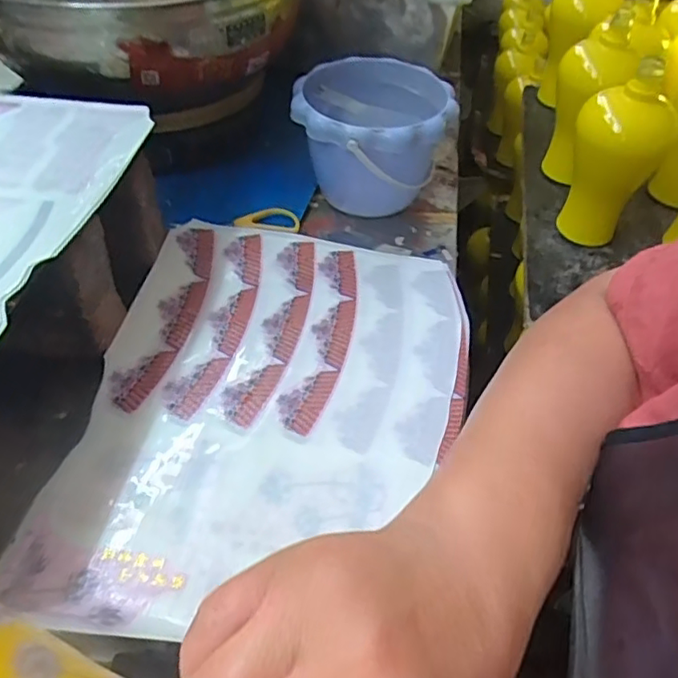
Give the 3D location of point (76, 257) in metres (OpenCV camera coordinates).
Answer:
(-0.177, -0.055, 0.413)

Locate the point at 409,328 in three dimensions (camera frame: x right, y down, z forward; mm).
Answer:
(62, -9, 521)

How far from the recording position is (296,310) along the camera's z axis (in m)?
0.531

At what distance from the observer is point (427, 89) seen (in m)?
0.608

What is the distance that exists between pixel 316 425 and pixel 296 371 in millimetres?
55

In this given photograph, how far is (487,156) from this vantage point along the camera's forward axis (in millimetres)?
1350

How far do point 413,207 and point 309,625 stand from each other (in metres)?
0.521

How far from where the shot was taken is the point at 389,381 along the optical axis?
0.479 metres

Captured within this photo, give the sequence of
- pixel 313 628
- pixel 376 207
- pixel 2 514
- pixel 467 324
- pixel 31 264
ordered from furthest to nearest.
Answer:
pixel 376 207
pixel 467 324
pixel 2 514
pixel 31 264
pixel 313 628

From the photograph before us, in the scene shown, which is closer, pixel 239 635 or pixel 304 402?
pixel 239 635

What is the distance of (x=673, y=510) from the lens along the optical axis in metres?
0.228

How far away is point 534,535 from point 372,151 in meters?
0.386

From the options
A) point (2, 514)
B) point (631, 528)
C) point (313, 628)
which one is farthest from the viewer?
point (2, 514)

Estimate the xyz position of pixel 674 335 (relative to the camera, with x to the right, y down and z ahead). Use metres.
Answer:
(0.163, -0.002, 0.286)

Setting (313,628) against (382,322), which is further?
(382,322)

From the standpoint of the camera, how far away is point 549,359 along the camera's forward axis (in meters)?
0.311

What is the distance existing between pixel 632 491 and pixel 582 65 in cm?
65.2

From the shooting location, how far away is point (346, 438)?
441 mm

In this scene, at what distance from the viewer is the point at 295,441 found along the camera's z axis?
1.439 ft

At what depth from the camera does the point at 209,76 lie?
0.536m

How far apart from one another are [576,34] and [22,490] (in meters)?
0.957

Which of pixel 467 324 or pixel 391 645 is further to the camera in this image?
pixel 467 324

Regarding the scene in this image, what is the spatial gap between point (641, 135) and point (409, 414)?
1.328 feet
